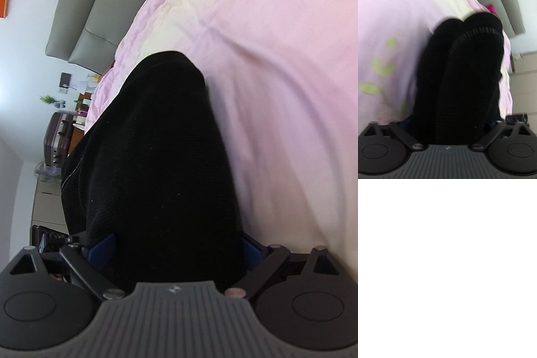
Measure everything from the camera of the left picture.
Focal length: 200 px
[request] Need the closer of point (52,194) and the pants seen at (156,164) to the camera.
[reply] The pants seen at (156,164).
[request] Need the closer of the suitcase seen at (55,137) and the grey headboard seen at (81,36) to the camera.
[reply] The grey headboard.
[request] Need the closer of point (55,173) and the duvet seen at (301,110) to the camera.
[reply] The duvet seen at (301,110).
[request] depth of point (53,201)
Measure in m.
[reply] About 2.898 m.
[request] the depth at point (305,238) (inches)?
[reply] About 3.9 in.
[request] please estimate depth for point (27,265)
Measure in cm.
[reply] About 6.8 cm.
